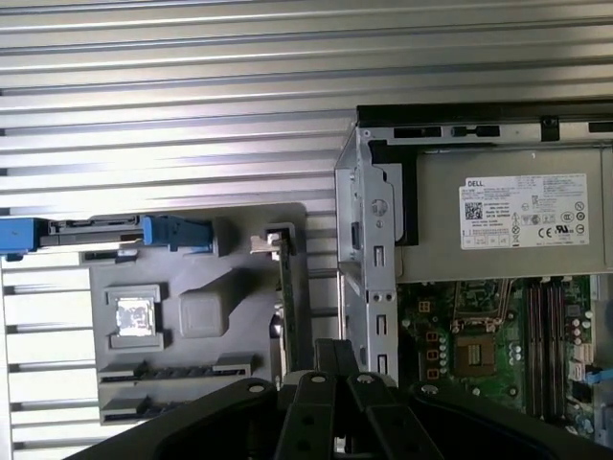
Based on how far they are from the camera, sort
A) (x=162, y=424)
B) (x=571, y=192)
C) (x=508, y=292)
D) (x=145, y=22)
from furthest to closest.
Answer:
1. (x=145, y=22)
2. (x=508, y=292)
3. (x=571, y=192)
4. (x=162, y=424)

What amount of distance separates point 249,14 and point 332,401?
38.9 cm

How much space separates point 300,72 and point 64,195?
268 mm

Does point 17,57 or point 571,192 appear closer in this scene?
point 571,192

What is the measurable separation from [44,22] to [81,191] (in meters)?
0.174

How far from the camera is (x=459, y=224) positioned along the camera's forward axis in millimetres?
223

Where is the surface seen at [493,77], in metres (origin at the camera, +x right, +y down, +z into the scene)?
(0.188, -0.158, 0.377)

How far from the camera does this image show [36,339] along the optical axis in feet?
1.248

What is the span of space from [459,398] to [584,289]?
0.354 meters

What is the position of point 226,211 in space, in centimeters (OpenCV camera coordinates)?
(-8.0, -2.3, 37.4)

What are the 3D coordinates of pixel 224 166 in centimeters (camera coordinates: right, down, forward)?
(-8.3, -6.8, 37.9)

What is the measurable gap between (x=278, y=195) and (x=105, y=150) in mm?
180

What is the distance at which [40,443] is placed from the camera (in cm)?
38.2

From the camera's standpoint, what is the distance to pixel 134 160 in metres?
0.379

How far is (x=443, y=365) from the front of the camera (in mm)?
366

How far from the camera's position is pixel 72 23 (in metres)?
0.377

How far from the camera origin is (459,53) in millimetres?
377

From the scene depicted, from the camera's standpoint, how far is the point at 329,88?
378 mm

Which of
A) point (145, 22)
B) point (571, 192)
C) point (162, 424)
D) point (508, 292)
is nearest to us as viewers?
point (162, 424)

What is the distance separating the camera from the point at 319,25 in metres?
0.377

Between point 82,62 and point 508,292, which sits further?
point 82,62

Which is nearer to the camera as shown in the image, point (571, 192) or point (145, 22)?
point (571, 192)

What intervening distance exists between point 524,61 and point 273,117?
259 mm
